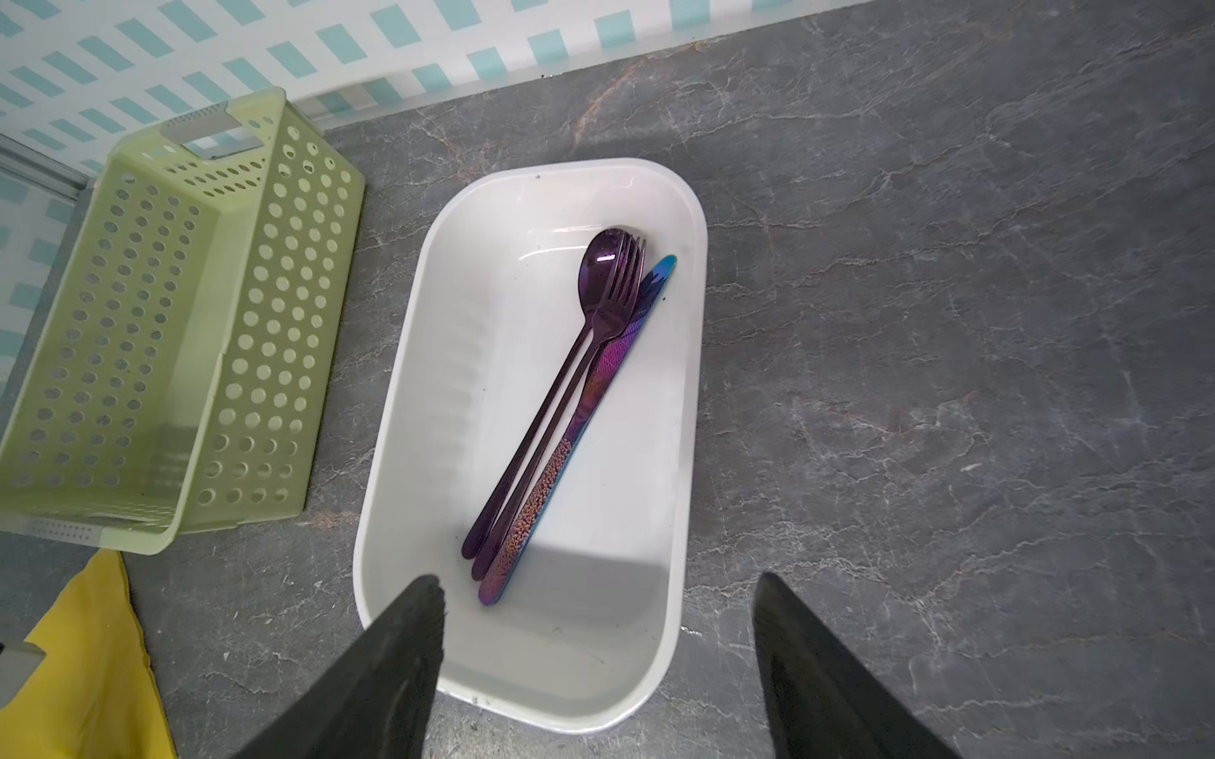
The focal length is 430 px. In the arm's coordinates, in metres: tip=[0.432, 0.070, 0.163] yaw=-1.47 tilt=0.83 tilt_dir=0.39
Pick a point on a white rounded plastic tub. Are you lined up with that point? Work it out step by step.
White rounded plastic tub: pixel (421, 427)
Going straight down, the gripper lands at: (676, 549)
Offset right in the picture ≈ -0.132 m
Offset up in the picture ≈ 0.062 m
Picture right, in the arm's axes = (cos(yaw), sin(yaw)) = (cos(-1.47), sin(-1.47)) = (0.101, -0.995)
Picture up, in the arm's axes = (-sin(yaw), cos(yaw)) = (0.995, 0.101)
Move = offset right × picture right + offset up × picture up = -0.132 × (0.101, -0.995) + 0.062 × (0.995, 0.101) = (0.048, 0.138) m
New position = tip + move = (0.432, 0.070) + (0.048, 0.138) = (0.480, 0.208) m
Length of the move = √(0.048² + 0.138²) = 0.146 m
Lined up (within 0.02 m)? 0.146 ≥ 0.02, so no
